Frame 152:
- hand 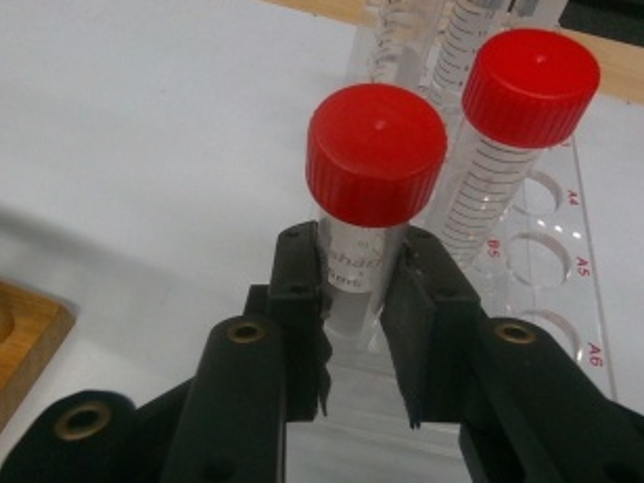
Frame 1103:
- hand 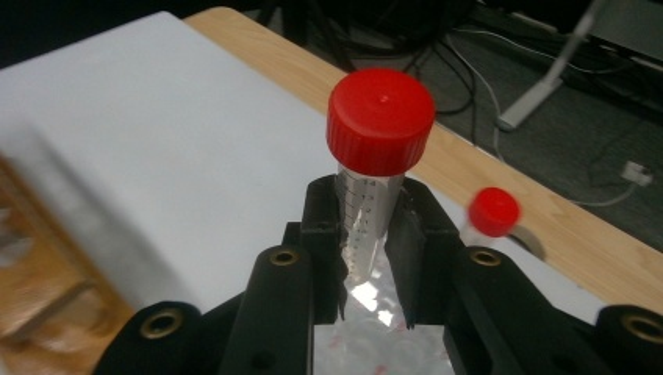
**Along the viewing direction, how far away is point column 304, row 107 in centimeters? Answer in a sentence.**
Along the camera's viewing axis, point column 304, row 107 is 37.5 centimetres out.

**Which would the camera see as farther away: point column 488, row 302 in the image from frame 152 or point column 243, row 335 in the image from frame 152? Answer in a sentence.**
In terms of distance to the camera, between point column 488, row 302 in the image from frame 152 and point column 243, row 335 in the image from frame 152 the larger belongs to point column 488, row 302 in the image from frame 152.

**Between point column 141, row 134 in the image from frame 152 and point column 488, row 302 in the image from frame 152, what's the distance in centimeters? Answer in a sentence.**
Between point column 141, row 134 in the image from frame 152 and point column 488, row 302 in the image from frame 152, the distance is 19.8 centimetres.

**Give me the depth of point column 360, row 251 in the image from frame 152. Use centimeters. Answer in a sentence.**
Point column 360, row 251 in the image from frame 152 has a depth from the camera of 7.3 centimetres.

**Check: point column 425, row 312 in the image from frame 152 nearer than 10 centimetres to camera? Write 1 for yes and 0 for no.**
1

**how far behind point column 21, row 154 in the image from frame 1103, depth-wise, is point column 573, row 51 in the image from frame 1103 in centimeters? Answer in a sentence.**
The depth gap between point column 21, row 154 in the image from frame 1103 and the farther point column 573, row 51 in the image from frame 1103 is 93.8 centimetres.

